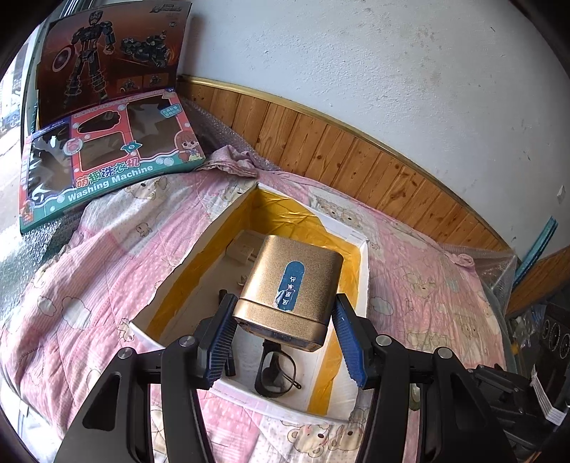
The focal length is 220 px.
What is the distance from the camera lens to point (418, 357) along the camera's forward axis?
0.066 meters

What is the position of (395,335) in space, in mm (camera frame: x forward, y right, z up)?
(388, 234, -199)

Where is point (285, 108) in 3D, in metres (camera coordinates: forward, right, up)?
(0.557, 0.002, 0.391)

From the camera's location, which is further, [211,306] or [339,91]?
[339,91]

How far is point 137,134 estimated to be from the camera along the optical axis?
0.397 metres

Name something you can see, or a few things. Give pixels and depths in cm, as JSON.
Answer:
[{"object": "open white cardboard container", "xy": [363, 281], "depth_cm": 30.6}, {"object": "blue label", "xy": [290, 290], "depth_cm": 10.6}]

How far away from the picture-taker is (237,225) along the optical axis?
1.275 feet

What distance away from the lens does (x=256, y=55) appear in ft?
1.502

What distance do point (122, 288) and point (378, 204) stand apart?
29.82 inches

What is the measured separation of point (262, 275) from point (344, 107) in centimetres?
61.2

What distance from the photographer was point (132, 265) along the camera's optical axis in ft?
1.002

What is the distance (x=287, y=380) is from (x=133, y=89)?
2.531 ft

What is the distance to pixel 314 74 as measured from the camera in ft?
1.572

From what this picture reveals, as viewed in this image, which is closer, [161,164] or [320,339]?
[320,339]

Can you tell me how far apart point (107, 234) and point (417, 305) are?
2.291 ft

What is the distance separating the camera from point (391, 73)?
0.427 meters

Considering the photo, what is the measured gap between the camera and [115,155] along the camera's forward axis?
1.153ft

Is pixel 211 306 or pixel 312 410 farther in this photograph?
pixel 211 306
